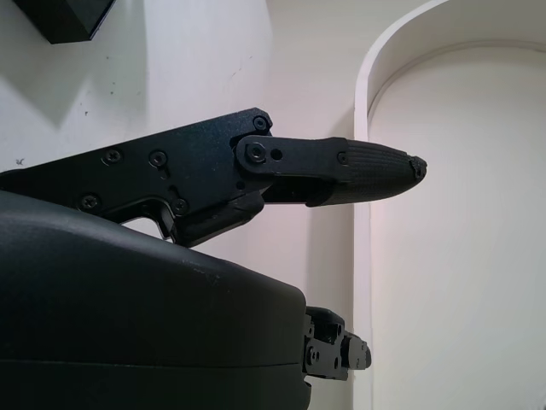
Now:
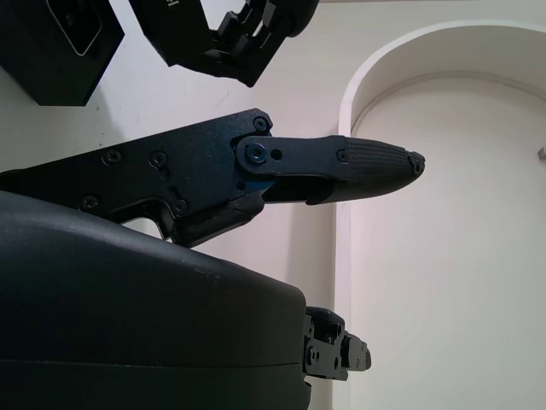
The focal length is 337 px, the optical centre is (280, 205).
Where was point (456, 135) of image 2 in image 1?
[480, 107]
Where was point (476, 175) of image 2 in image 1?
[502, 146]
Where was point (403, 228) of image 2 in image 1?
[426, 203]
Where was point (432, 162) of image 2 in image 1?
[454, 136]
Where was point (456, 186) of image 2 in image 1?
[481, 158]
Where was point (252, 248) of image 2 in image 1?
[272, 228]
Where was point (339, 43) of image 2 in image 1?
[354, 25]
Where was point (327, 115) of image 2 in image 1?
[344, 96]
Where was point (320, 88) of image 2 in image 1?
[336, 70]
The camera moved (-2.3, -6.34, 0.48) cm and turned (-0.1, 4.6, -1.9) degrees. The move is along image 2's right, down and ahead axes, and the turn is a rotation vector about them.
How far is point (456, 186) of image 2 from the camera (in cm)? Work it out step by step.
Match in image 1: (481, 158)
Lens distortion: small
With the camera's turn undone = (481, 158) rotated by (0.1, -4.6, 1.9) degrees = (447, 165)
Disparity in y = 165 - 186 = -21 px
Pixels from centre = 165 - 205 = -40 px
Depth = (focal length · move down - pixels from centre · move ahead) / disparity = (337 · (-6.34) - (-40) · 0.48) / (-21) = (-2136.58 - (-19.2)) / (-21) = -2117.38 / (-21) = 100.8 cm
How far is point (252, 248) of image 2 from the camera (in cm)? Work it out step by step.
Match in image 1: (272, 228)
Lens distortion: small
With the camera's turn undone = (272, 228) rotated by (0.1, -4.6, 1.9) degrees = (244, 227)
Disparity in y = 227 - 248 = -21 px
Pixels from centre = 227 - 205 = 22 px
Depth = (focal length · move down - pixels from centre · move ahead) / disparity = (337 · (-6.34) - 22 · 0.48) / (-21) = (-2136.58 - 10.56) / (-21) = -2147.14 / (-21) = 102.2 cm
